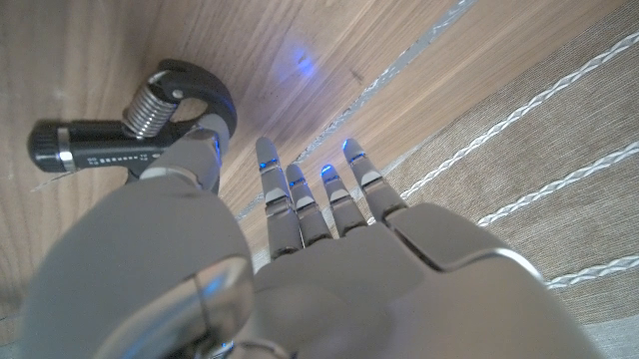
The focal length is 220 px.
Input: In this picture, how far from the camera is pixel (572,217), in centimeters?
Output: 30.5 centimetres
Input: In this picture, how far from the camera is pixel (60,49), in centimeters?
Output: 9.5 centimetres
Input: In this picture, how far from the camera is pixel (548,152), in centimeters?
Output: 32.0 centimetres
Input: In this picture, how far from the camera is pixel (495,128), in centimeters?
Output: 36.0 centimetres
